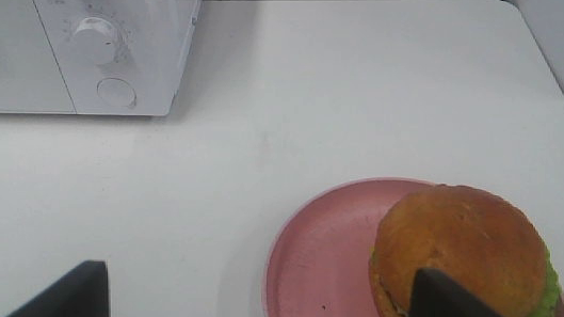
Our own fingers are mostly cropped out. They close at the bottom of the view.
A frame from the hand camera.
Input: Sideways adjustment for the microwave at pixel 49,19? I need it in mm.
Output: Left: 171 mm.
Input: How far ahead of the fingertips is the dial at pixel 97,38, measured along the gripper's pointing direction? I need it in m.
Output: 0.349 m.
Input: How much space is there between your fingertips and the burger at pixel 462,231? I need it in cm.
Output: 22.6 cm.
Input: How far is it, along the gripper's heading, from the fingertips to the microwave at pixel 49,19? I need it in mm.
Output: 362 mm.
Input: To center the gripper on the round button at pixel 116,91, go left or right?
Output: Left.
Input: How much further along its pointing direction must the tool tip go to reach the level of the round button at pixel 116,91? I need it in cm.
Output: 39.2 cm.
